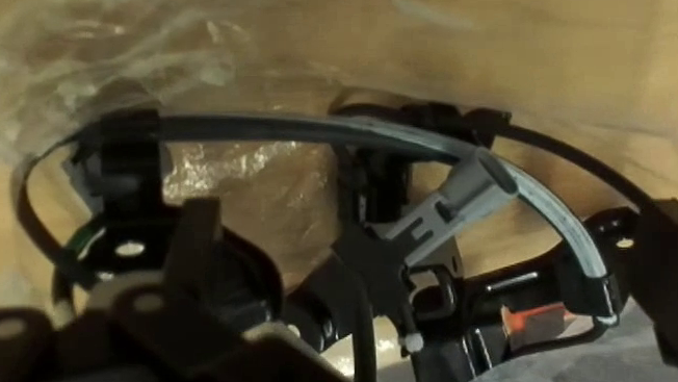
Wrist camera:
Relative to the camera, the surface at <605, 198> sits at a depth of 279 millimeters.
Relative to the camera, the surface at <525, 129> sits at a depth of 247 millimeters.
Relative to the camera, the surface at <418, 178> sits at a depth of 256 millimeters.
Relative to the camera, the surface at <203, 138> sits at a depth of 215 millimeters.
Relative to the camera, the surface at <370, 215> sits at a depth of 246 millimeters.
